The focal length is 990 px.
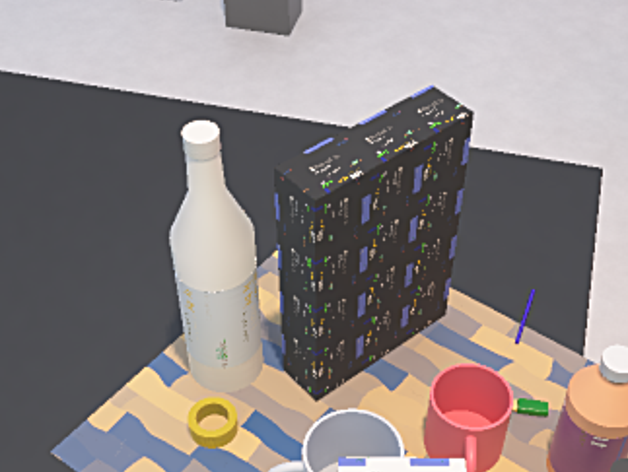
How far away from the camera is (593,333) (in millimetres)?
1943

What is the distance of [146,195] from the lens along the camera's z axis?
3.962 ft

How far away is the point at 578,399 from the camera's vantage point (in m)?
0.833

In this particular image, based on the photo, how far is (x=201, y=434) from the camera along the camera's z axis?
3.056ft

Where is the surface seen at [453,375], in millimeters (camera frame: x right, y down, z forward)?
(133, 133, 925)

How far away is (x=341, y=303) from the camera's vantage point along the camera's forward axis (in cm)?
90.7

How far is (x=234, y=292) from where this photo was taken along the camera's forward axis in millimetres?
894

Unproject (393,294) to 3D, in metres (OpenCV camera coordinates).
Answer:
(0.078, 0.057, 0.961)

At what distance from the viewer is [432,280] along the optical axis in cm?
99.9

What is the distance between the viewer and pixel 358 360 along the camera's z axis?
38.96 inches
